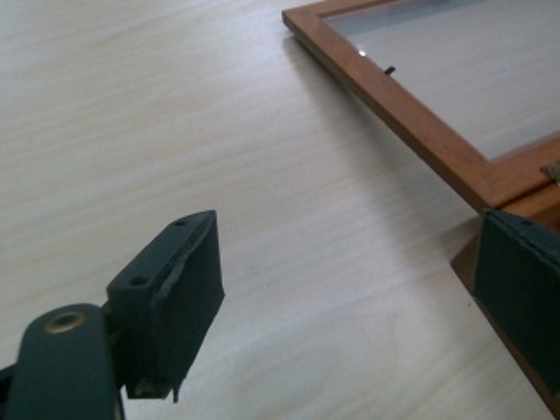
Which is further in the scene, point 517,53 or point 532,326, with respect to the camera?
point 517,53

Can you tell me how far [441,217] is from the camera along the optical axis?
0.19 metres

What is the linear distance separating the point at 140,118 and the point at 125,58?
0.05 meters

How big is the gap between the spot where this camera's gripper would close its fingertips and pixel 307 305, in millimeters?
66

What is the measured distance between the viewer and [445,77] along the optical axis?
0.806ft

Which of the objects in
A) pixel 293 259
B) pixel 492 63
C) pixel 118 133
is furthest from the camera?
pixel 492 63

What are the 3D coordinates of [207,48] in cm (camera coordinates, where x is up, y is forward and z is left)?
(10.8, 25.7, 4.8)

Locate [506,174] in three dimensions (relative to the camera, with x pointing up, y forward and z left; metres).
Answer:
(0.015, 0.151, -0.095)

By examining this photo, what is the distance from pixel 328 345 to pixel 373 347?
1.9 cm

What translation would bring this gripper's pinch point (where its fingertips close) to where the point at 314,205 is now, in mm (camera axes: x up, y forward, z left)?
(10, 83, 1)

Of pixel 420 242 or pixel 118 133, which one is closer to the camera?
pixel 420 242

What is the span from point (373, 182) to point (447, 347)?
89 millimetres

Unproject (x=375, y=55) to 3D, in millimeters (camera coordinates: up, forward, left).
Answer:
(107, 256, -66)

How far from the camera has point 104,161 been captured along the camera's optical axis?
0.684 feet

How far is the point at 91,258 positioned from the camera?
0.592ft

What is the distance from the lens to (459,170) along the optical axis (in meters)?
0.15

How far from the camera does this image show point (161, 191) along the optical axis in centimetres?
19.9

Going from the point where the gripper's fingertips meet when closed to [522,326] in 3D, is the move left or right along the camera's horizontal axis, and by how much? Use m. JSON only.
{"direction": "right", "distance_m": 0.035}

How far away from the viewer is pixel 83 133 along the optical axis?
0.22 m

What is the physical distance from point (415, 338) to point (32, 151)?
215mm

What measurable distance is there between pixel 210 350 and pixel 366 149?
0.13 meters

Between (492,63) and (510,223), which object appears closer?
(510,223)

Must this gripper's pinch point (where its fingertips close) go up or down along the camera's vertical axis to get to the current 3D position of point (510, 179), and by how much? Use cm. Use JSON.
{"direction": "up", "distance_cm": 2.0}

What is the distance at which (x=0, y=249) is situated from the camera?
0.600 feet

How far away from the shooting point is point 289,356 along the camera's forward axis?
0.16 m

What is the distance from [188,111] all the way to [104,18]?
0.11m

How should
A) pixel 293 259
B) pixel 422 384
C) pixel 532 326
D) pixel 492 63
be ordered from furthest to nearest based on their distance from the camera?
pixel 492 63
pixel 293 259
pixel 422 384
pixel 532 326
